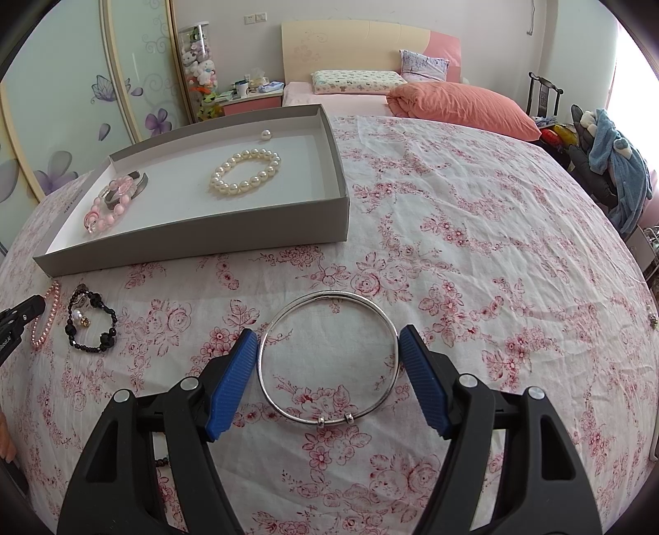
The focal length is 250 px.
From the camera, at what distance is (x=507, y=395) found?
6.5 centimetres

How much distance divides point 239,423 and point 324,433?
0.04 m

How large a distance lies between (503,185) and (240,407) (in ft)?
0.97

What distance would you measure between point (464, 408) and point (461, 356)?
0.194 ft

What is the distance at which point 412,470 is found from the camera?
0.264 ft

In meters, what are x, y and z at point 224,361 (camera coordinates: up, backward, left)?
(-0.037, -0.087, 0.040)

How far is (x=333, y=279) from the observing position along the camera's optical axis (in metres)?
0.15

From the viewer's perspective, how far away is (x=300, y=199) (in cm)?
18.9

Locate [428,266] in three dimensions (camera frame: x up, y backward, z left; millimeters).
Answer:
(0, -150, -62)

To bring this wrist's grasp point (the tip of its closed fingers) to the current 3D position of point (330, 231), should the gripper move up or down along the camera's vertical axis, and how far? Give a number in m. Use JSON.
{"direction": "up", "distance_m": 0.058}

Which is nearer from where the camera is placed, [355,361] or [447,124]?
[355,361]

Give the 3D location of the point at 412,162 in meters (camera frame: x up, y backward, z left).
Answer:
(0.105, -0.230, -0.083)

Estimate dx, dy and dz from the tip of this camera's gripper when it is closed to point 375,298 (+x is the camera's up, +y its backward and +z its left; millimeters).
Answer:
(19, -8, -24)

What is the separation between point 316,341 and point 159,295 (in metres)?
0.11

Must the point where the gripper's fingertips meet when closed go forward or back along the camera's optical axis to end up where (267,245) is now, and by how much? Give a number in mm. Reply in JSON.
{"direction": "forward", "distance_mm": 26}

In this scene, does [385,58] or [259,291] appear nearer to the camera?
[259,291]

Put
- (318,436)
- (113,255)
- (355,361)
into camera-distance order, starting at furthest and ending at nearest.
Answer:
1. (113,255)
2. (355,361)
3. (318,436)

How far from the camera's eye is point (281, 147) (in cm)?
24.9

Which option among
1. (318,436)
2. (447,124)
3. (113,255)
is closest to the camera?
(318,436)

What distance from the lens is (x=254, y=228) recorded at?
5.60 inches

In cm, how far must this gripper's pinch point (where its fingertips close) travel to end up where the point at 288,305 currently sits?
2.8

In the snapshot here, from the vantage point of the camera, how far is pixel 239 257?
0.515 ft

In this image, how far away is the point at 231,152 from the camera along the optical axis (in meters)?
0.25

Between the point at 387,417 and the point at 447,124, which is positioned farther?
the point at 447,124

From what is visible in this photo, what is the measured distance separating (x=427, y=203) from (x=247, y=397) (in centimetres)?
18.2

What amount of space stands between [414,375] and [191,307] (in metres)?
0.12

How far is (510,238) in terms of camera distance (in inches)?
6.52
